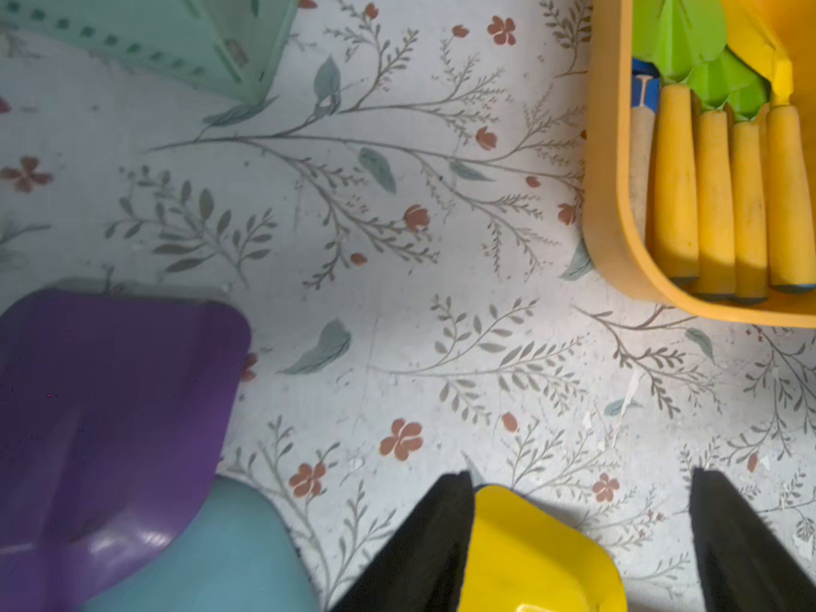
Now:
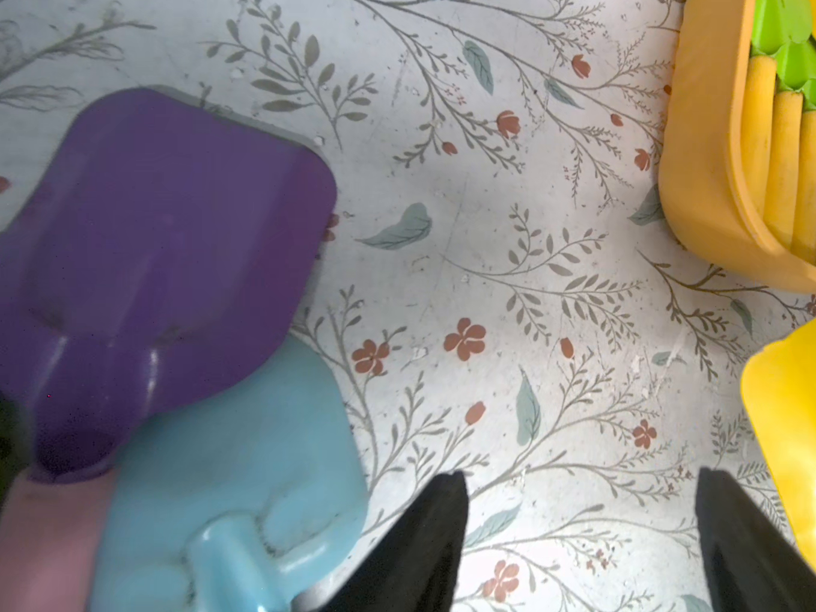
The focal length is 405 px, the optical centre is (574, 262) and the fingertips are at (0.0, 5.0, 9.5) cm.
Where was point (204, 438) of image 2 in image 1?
[148, 601]
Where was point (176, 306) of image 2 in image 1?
[95, 494]
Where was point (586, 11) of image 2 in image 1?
[484, 81]
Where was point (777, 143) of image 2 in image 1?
[704, 168]
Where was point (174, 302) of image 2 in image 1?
[92, 490]
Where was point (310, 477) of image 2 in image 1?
[257, 611]
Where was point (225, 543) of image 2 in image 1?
out of view
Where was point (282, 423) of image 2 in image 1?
[224, 566]
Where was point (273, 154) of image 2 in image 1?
[177, 317]
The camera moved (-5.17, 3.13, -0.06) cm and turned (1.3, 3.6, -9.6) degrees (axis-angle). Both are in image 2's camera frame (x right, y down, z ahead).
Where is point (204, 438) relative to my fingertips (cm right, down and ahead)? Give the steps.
Match in image 1: (148, 601)
Lens distortion: small
Without the rotation = (148, 601) rotated by (-1.3, -3.6, 9.6) degrees = (23, 558)
Disparity in x = 23 - 204 = -181 px
Pixels from centre = 23 - 574 = -551 px
Depth = (focal length · move right - pixels from centre · move ahead) / disparity = (405 · (-5.17) - (-551) · (-0.06)) / (-181) = (-2093.85 - 33.06) / (-181) = -2126.91 / (-181) = 11.8 cm
Right of the camera ≈ -10.9 cm
Down from the camera ≈ 4.8 cm
Offset = (right, down, depth) - fingertips = (-10.9, 4.8, 11.8) - (0.0, 5.0, 9.5) = (-10.9, -0.2, 2.3) cm
If I closed now, would that point be between the fingertips? no
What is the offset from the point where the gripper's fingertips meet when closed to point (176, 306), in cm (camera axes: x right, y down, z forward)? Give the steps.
Match in image 1: (95, 494)
Lens distortion: small
Without the rotation = (95, 494) rotated by (-1.3, -3.6, 9.6) degrees = (-15, 433)
Disparity in x = -15 - 176 = -191 px
Pixels from centre = -15 - 574 = -589 px
Depth = (focal length · move right - pixels from centre · move ahead) / disparity = (405 · (-5.17) - (-589) · (-0.06)) / (-191) = (-2093.85 - 35.34) / (-191) = -2129.19 / (-191) = 11.1 cm
Right of the camera = (x - centre x) · depth / focal length = (176 - 574) · 11.1 / 405 = -10.9 cm
Down from the camera = (y - centre y) · depth / focal length = (306 - 262) · 11.1 / 405 = 1.2 cm
Offset = (right, down, depth) - fingertips = (-10.9, 1.2, 11.1) - (0.0, 5.0, 9.5) = (-10.9, -3.8, 1.6) cm
If I closed now, would that point be between the fingertips? no
